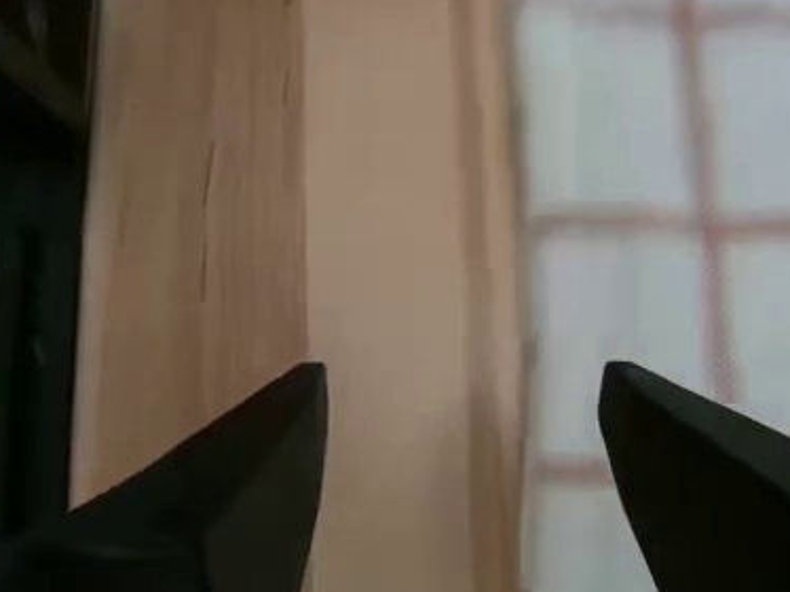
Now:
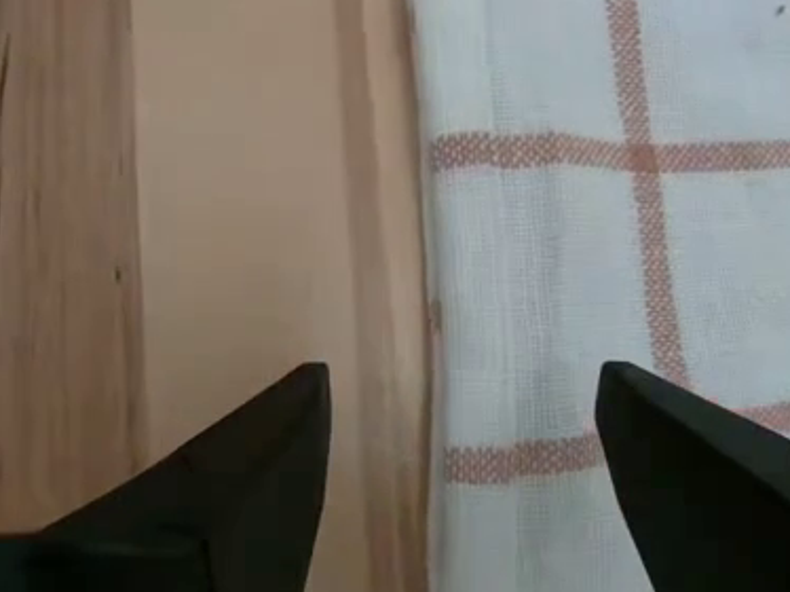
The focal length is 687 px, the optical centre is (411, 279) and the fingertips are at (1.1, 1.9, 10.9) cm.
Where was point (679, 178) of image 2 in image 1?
[741, 247]
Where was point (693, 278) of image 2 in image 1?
[751, 332]
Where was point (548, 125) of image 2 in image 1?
[629, 201]
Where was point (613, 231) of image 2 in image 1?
[682, 289]
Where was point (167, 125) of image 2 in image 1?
[330, 203]
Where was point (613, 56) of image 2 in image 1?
[686, 143]
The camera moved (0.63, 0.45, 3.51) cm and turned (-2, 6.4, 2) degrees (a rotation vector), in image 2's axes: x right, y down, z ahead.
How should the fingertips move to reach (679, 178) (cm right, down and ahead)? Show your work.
Same point in image 1: (741, 247)
Lens distortion: small
Corrected for the turn = (741, 247) rotated by (2, -6.4, -2) degrees = (650, 215)
Parallax in y = 215 − 178 = 37 px
Pixels from centre = 215 − 279 = -64 px
Depth = (focal length × move down − pixels from centre × move ahead) / parallax = (687 × 0.45 − (-64) × 3.51) / 37 = (309.15 − (-224.64)) / 37 = 533.79 / 37 = 14.4 cm
Right of the camera = (x − centre x) × depth / focal length = (679 − 411) × 14.4 / 687 = 5.6 cm
Down from the camera = (y − centre y) × depth / focal length = (178 − 279) × 14.4 / 687 = -2.1 cm
Offset = (right, down, depth) − fingertips = (5.6, -2.1, 14.4) − (1.1, 1.9, 10.9) = (4.5, -4.0, 3.5) cm
Between the fingers? no
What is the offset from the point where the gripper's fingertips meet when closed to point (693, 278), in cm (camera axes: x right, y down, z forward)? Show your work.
Same point in image 1: (751, 332)
Lens distortion: small
Corrected for the turn = (751, 332) rotated by (2, -6.4, -2) degrees = (661, 296)
Parallax in x = 661 − 693 = -32 px
Pixels from centre = 661 − 411 = 250 px
Depth = (focal length × move right − pixels from centre × move ahead) / parallax = (687 × 0.63 − 250 × 3.51) / (-32) = (432.81 − 877.5) / (-32) = -444.69 / (-32) = 13.9 cm
Right of the camera = (x − centre x) × depth / focal length = (693 − 411) × 13.9 / 687 = 5.7 cm
Down from the camera = (y − centre y) × depth / focal length = (278 − 279) × 13.9 / 687 = 0.0 cm
Offset = (right, down, depth) − fingertips = (5.7, 0.0, 13.9) − (1.1, 1.9, 10.9) = (4.6, -1.9, 3.0) cm
Between the fingers? no
